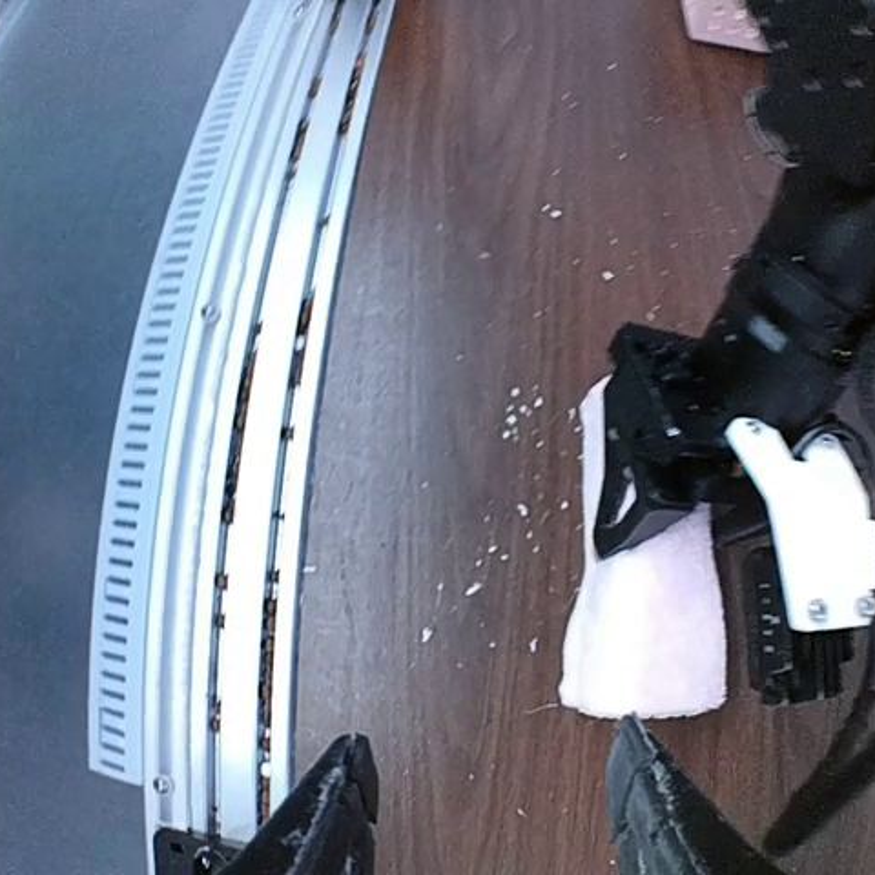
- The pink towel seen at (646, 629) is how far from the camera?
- Its depth is about 9.3 inches.
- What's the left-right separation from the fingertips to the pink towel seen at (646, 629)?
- Just about 2.5 inches right.
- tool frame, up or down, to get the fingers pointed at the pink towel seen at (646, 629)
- Move the gripper down.
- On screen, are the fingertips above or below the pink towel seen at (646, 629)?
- In the picture, the fingertips are below the pink towel seen at (646, 629).
